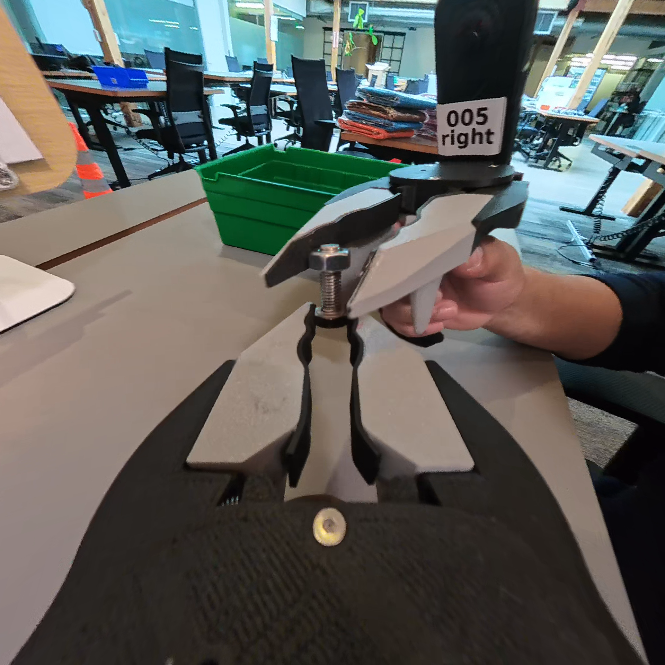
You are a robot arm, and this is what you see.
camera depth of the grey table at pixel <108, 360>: 25 centimetres
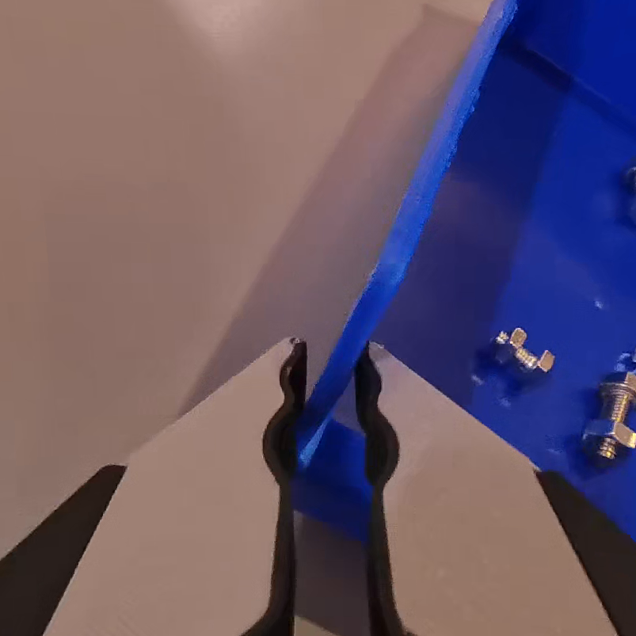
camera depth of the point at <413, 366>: 22 centimetres
